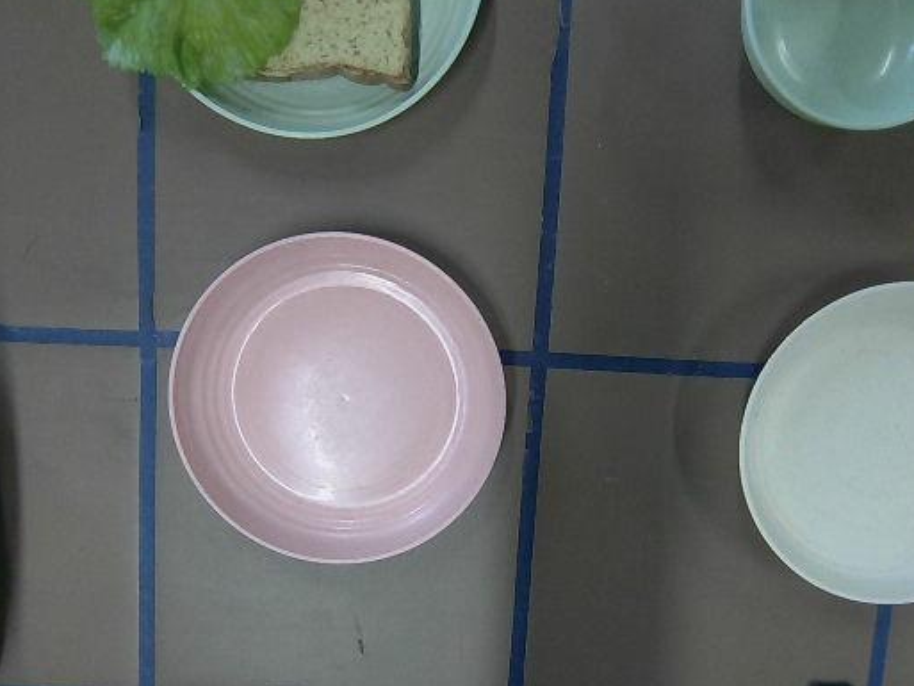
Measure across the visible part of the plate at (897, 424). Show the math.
Physical size ≈ 20.1 cm
Opposite edges: (894, 284), (894, 603)
Apparent size = 603 − 284 = 319 px
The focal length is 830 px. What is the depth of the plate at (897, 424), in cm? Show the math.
Distance from the camera = focal length × physical size ÷ apparent size = 830 × 20.1 ÷ 319 = 52.3 cm
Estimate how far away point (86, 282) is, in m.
0.507
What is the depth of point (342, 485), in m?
0.527
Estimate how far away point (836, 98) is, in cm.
48.4
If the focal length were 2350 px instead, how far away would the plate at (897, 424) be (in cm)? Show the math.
Distance from the camera = focal length × physical size ÷ apparent size = 2350 × 20.1 ÷ 319 = 148.1 cm
